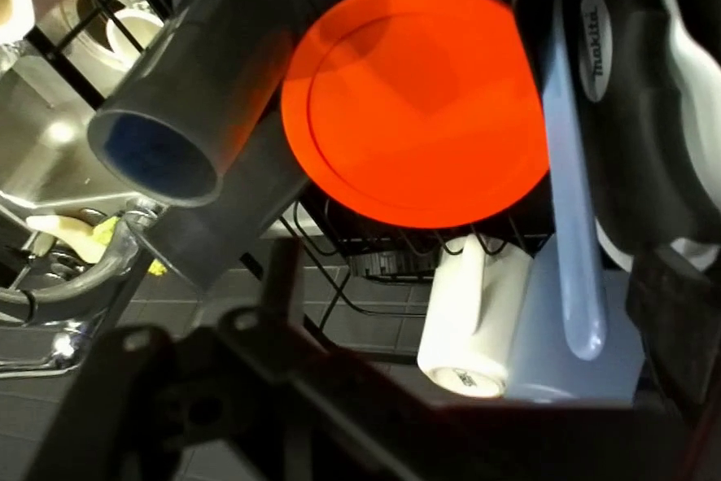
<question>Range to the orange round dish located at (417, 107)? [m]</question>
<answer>0.347 metres</answer>
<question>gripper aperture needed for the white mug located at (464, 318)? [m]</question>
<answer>0.069 metres</answer>
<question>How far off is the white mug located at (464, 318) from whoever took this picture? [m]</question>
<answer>0.433 metres</answer>
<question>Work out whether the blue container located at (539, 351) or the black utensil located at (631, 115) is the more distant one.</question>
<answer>the blue container</answer>
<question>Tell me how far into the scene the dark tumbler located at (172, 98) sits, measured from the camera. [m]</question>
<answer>0.258 metres</answer>
